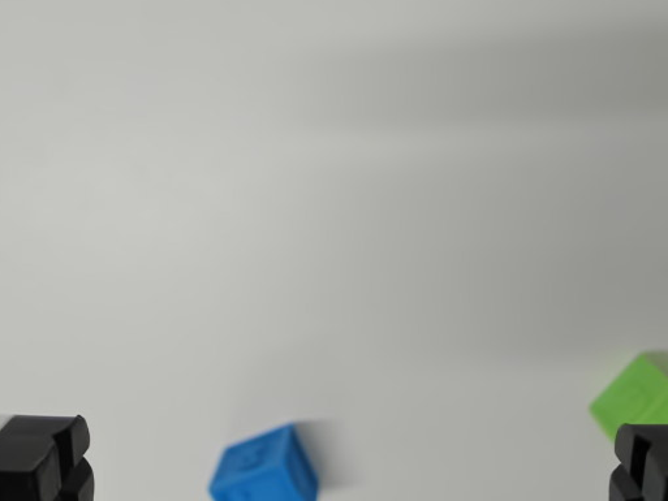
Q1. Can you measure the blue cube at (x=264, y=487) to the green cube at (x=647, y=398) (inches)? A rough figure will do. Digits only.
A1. 10

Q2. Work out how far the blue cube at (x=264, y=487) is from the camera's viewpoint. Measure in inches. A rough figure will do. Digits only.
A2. 17

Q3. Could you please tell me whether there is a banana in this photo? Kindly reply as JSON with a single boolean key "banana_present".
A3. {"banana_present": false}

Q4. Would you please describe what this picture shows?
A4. A blue block and a bright green block rest on a plain light grey surface, with the dark gripper fingers visible at the lower left and lower right edges.

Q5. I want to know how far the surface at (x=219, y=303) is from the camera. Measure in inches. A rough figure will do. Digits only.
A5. 18

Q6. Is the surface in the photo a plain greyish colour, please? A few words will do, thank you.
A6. Yes, it's plain light grey.

